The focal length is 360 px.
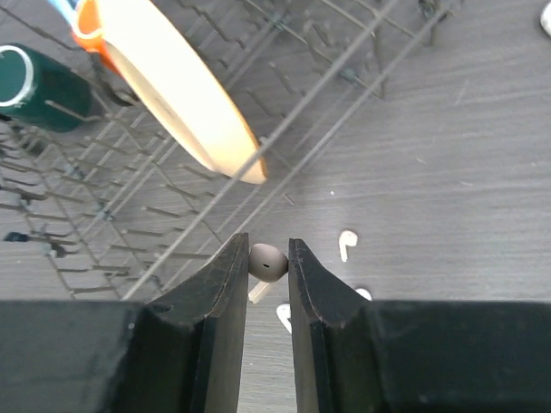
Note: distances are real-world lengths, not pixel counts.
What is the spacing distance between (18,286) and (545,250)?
0.64 m

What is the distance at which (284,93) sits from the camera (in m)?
0.41

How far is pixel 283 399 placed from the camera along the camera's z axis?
363 mm

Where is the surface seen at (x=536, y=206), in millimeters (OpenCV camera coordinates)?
(239, 0, 321)

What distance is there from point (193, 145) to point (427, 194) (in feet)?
0.76

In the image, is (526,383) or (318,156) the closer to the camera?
(526,383)

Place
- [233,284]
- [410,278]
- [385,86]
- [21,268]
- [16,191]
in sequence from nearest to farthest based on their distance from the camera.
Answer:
[233,284], [410,278], [385,86], [16,191], [21,268]

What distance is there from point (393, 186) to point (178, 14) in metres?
0.35

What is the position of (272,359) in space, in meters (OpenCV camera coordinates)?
(-0.003, 0.160, 0.372)

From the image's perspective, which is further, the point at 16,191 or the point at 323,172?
the point at 16,191

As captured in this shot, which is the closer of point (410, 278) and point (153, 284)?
point (410, 278)

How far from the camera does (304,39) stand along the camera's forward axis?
0.41m

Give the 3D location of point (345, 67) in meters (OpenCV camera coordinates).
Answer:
(0.074, -0.146, 0.370)

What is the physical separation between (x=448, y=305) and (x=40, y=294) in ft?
1.88

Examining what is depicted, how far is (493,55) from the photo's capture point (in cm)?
35.3

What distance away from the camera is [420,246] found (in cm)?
34.6

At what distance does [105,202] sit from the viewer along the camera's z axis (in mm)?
457

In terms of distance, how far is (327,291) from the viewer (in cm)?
8.8

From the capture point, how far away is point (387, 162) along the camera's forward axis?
1.207 ft

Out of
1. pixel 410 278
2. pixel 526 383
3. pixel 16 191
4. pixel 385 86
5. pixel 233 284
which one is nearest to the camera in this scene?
pixel 526 383

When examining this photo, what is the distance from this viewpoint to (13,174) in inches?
20.98

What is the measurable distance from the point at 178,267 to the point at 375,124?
27.7cm

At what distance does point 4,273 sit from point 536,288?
0.66 m
